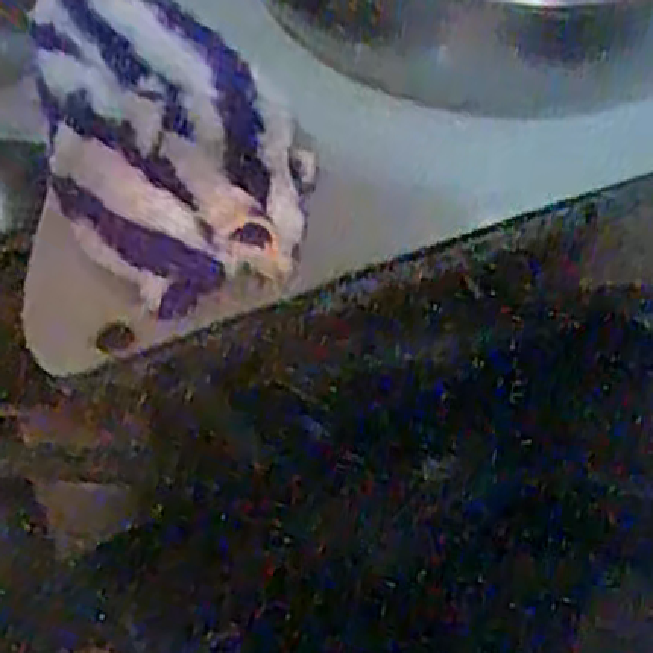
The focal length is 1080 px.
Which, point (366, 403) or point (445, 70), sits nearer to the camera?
point (366, 403)

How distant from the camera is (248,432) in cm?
45.2

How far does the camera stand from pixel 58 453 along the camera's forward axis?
94.9 centimetres

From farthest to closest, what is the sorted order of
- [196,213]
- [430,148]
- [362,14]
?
[430,148] > [362,14] > [196,213]

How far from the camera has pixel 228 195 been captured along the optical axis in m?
0.400

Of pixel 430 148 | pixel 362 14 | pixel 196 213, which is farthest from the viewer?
pixel 430 148

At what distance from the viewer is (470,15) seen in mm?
451

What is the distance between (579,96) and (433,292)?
129mm

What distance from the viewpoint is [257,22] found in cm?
56.4

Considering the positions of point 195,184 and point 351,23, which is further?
point 351,23

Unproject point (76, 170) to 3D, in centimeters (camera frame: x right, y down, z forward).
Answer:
(-9.2, -5.7, 41.5)

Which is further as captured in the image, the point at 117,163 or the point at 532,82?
the point at 532,82

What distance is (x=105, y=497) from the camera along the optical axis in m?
0.947

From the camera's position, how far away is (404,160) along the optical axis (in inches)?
22.29

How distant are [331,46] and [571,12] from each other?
0.411 ft

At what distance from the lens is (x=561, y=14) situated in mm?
436

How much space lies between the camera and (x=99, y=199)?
0.410 meters

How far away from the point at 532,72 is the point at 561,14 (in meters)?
0.059

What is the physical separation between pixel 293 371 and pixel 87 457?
0.568m

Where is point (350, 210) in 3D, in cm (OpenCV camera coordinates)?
(1.4, -6.7, 63.5)

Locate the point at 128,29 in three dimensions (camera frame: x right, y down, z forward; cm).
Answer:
(-8.6, -13.0, 49.3)

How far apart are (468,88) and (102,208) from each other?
181 millimetres

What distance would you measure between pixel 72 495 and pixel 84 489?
0.017m
